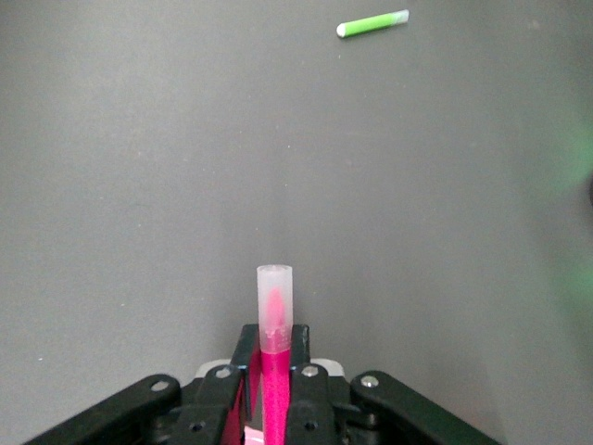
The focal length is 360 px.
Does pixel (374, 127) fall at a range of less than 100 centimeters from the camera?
Yes
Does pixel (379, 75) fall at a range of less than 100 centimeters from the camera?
Yes
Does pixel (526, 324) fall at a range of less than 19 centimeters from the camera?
No
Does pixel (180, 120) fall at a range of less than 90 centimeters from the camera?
Yes
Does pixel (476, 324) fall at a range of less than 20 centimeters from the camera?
No
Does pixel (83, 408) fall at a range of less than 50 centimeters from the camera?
Yes
